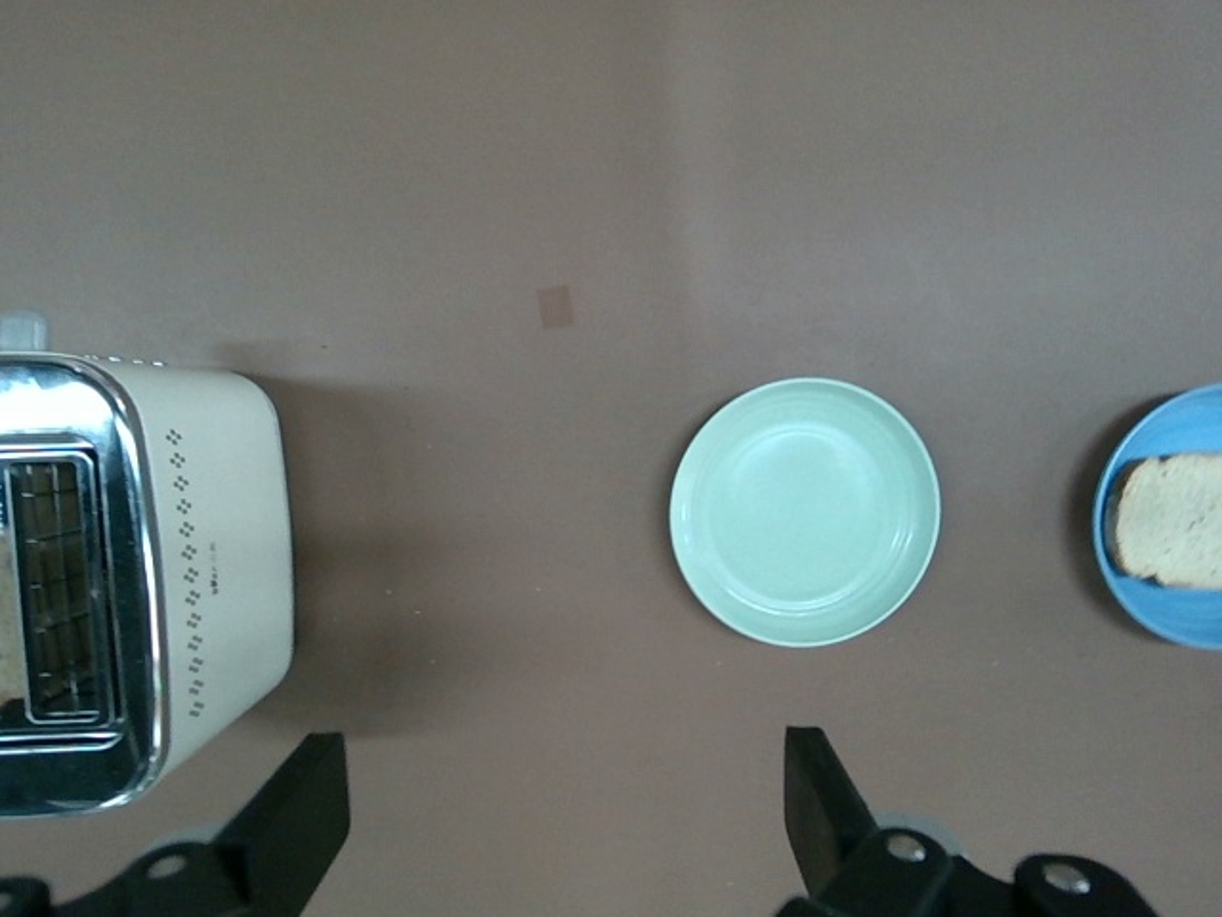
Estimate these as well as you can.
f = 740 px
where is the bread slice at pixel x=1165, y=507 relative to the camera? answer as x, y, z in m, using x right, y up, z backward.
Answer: (0.408, -0.030, -0.545)
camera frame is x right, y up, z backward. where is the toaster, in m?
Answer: (-0.247, -0.045, -0.385)
